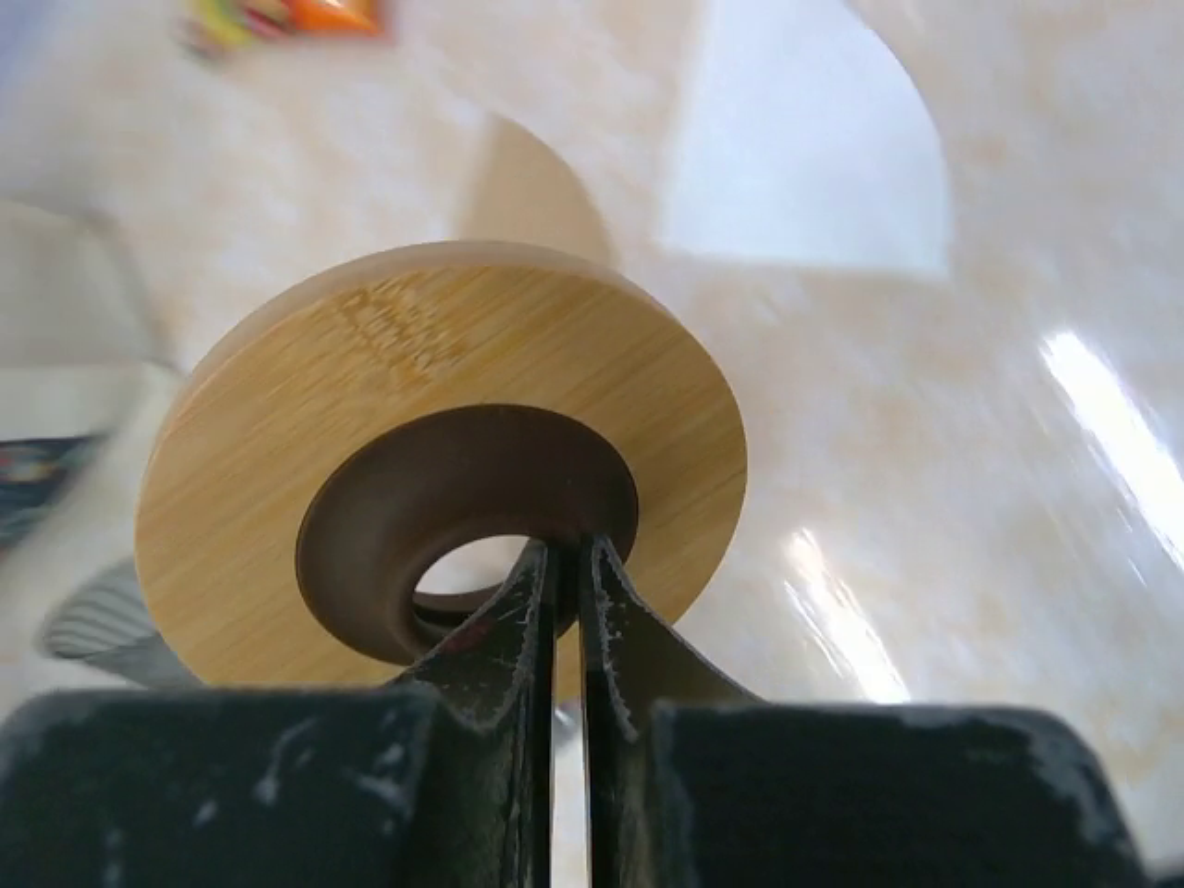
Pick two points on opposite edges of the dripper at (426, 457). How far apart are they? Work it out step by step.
Real span ≈ 10.6 cm
Edge pixels: (137, 521), (730, 390)
Span in the image = √((730 − 137)² + (521 − 390)²) = 607 px
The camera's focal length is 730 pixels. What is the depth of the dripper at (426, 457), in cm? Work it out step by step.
Depth = focal length × real span / span in the image = 730 × 10.6 / 607 = 12.7 cm
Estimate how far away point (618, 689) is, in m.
0.075
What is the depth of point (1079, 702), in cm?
25.6
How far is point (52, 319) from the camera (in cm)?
42.9
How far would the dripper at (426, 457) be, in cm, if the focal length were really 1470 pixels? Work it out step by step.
Depth = focal length × real span / span in the image = 1470 × 10.6 / 607 = 25.7 cm
